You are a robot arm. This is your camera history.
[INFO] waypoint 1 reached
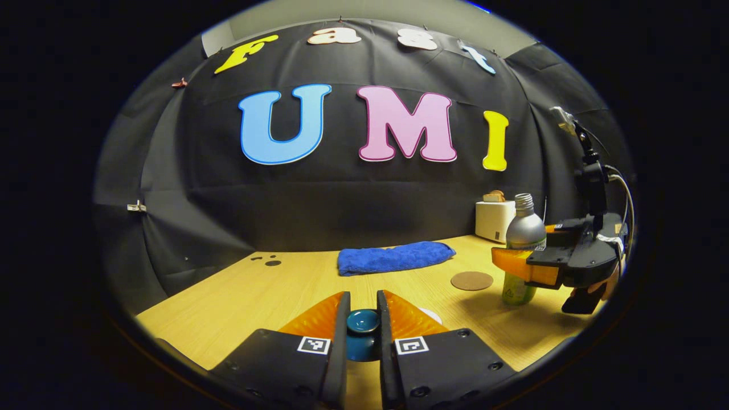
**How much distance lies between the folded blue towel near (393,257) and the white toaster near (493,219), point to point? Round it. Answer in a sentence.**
The distance is about 42 cm.

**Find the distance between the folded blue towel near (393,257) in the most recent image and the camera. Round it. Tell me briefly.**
Approximately 48 cm.

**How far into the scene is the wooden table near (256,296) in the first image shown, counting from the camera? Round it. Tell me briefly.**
Depth: 29 cm.

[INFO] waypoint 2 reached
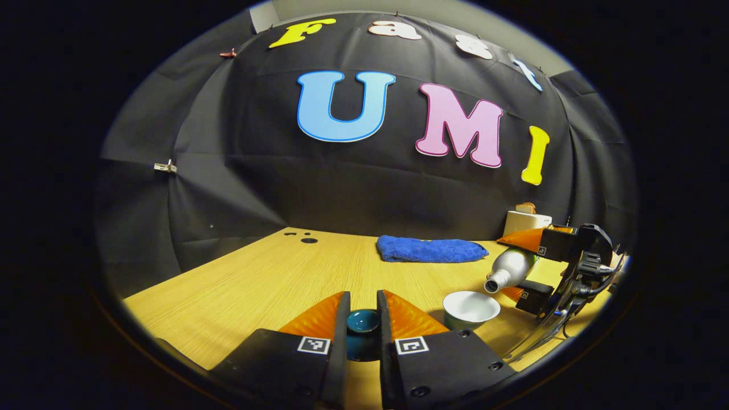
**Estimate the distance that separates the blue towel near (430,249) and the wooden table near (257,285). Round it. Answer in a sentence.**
They're about 43 cm apart.

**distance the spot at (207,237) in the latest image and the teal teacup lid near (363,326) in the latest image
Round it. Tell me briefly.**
About 72 cm apart.

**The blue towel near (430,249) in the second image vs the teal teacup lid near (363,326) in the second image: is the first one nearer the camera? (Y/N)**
N

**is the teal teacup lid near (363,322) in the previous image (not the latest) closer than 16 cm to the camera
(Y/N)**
Y

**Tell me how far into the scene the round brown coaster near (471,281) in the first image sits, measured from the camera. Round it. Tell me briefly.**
Roughly 31 cm.

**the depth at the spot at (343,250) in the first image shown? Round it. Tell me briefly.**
Depth: 59 cm.

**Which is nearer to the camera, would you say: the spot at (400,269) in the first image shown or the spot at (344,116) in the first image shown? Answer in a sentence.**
I'd say the spot at (400,269) in the first image shown.

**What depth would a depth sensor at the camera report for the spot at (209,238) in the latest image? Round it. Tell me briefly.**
51 cm.

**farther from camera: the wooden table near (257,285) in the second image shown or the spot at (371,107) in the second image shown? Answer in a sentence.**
That would be the spot at (371,107) in the second image shown.

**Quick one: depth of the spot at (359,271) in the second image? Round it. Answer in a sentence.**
I'd say 37 cm.

